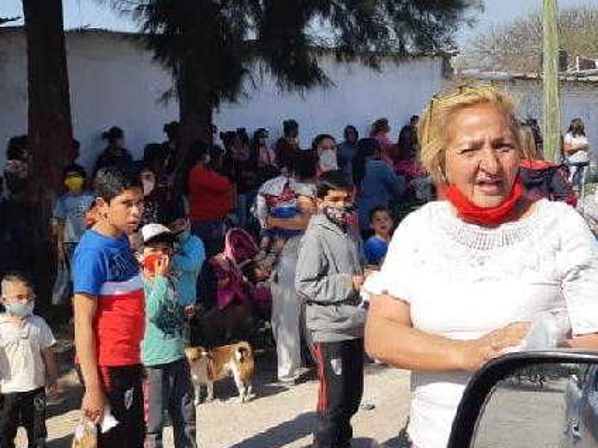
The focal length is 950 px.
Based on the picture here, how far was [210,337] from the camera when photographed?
8.37 m

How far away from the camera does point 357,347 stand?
5311 mm

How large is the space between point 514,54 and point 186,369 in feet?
185

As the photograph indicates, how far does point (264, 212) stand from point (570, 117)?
22570 mm

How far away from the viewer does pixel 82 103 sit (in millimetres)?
13599

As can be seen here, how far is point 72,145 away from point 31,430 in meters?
5.08

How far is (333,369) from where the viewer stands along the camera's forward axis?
17.0 feet

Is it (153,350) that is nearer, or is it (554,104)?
(153,350)

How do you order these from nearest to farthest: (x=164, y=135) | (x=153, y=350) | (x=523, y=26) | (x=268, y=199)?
(x=153, y=350)
(x=268, y=199)
(x=164, y=135)
(x=523, y=26)

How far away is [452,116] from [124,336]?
2190mm

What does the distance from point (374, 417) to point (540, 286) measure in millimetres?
4445

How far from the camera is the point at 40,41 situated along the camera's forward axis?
9842mm

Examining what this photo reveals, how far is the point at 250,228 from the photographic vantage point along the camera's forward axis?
38.7 ft

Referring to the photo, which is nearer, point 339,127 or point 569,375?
point 569,375

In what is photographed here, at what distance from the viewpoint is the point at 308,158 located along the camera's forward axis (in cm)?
749

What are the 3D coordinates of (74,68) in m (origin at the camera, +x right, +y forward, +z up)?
(-3.26, 13.57, 2.26)

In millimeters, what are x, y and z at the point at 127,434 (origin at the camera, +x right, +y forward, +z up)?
(-789, 4312, -972)

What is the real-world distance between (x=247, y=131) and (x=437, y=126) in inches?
561

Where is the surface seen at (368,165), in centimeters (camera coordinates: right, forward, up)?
(80, 1112, 68)

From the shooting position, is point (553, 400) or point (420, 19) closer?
point (553, 400)

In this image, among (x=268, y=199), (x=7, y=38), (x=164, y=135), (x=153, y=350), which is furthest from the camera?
(x=164, y=135)

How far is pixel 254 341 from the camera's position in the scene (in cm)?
885

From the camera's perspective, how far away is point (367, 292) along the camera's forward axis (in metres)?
2.64
